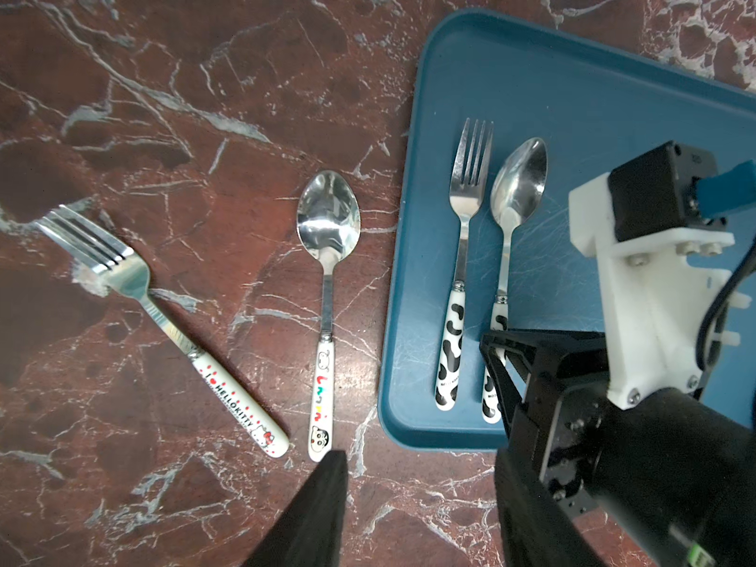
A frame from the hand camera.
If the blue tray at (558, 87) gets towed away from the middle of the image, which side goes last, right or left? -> Left
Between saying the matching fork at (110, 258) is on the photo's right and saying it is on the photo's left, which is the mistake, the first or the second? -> The first
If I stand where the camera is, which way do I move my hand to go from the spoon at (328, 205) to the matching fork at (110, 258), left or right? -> Left
